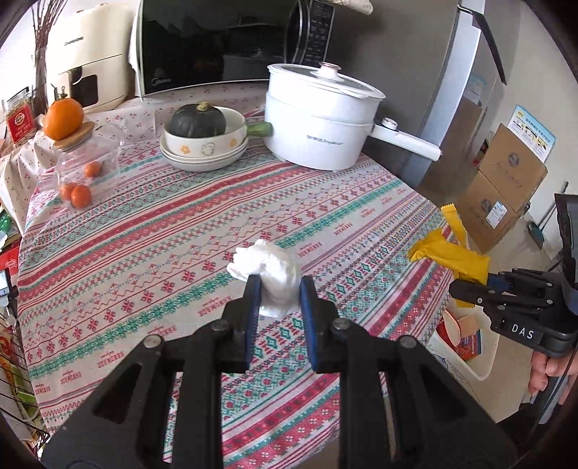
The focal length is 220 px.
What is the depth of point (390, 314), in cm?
23.8
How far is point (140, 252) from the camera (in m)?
0.250
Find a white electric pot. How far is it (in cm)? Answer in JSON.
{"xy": [318, 119], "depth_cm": 33.3}
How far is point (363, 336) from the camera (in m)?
0.066
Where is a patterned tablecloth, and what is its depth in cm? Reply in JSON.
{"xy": [152, 231], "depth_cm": 27.5}
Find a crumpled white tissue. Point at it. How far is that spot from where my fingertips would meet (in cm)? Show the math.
Where the fingertips would meet: at (279, 284), depth ≈ 13.1 cm
Crumpled white tissue: at (269, 269), depth ≈ 12.0 cm
Forward = object depth - fingertip depth = 12.0 - 13.1 = -1.1 cm
Right of the fingertips ≈ -0.5 cm
Down from the fingertips ≈ -1.2 cm
Total distance = sqrt(forward^2 + right^2 + down^2) = sqrt((-1.1)^2 + (-0.5)^2 + (-1.2)^2) = 1.7 cm
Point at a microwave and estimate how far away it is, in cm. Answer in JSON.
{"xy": [224, 43], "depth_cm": 33.6}
